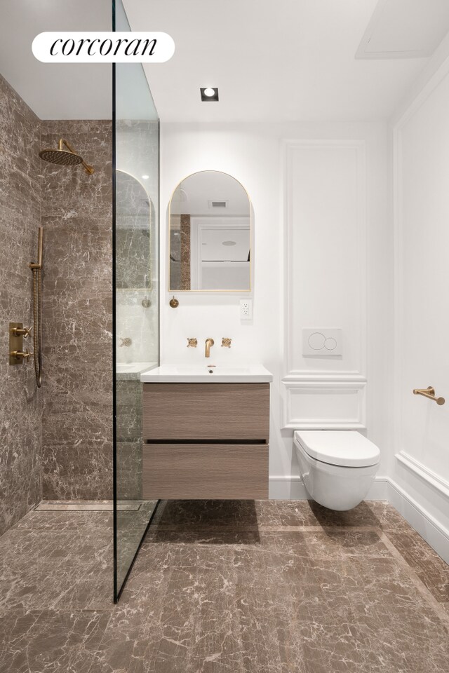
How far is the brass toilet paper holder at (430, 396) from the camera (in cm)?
188.0
